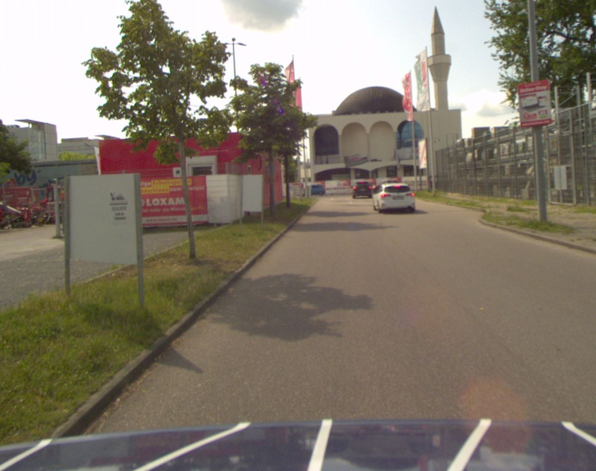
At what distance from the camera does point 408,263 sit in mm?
9302

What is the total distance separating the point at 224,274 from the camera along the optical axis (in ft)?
27.7

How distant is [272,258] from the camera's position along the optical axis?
10.9m

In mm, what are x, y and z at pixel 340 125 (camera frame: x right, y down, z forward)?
(6768, -16946, 70066)

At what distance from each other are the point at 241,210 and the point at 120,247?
1372cm

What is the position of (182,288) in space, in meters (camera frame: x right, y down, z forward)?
(-1.69, 0.75, 7.27)

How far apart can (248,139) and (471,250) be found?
10754mm

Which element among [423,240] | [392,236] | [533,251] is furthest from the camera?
[392,236]

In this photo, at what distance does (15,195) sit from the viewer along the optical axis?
38.8 m

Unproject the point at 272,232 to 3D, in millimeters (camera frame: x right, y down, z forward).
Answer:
(-739, -131, 14858)

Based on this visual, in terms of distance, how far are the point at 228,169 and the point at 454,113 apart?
60.1m

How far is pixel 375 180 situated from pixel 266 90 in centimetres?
4583

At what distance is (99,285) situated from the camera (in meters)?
7.61

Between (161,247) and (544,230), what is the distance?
33.5ft

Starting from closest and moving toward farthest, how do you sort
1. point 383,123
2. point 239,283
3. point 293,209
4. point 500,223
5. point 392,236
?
point 239,283
point 392,236
point 500,223
point 293,209
point 383,123

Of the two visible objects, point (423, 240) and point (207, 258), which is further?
point (423, 240)

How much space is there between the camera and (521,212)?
720 inches

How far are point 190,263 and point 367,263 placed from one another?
11.4 ft

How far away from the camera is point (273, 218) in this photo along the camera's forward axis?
20.1m

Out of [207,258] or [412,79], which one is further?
[412,79]

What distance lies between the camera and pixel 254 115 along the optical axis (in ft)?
64.0

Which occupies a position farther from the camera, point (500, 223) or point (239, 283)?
point (500, 223)

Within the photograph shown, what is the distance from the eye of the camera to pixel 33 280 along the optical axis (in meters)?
9.41
